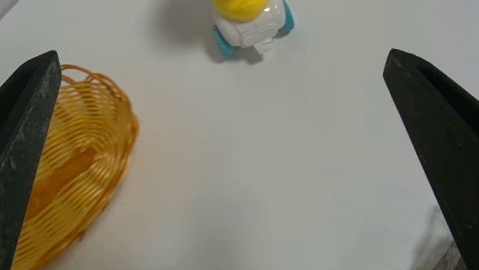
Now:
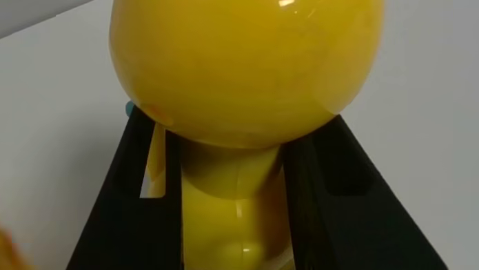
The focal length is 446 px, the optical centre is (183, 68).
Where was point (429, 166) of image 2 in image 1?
out of view
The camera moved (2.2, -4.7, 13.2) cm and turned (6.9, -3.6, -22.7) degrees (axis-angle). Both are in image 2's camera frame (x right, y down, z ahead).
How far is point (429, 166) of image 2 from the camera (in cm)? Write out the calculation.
Match in image 1: out of view, so can't triangulate
Estimated depth ~ 22.4 cm
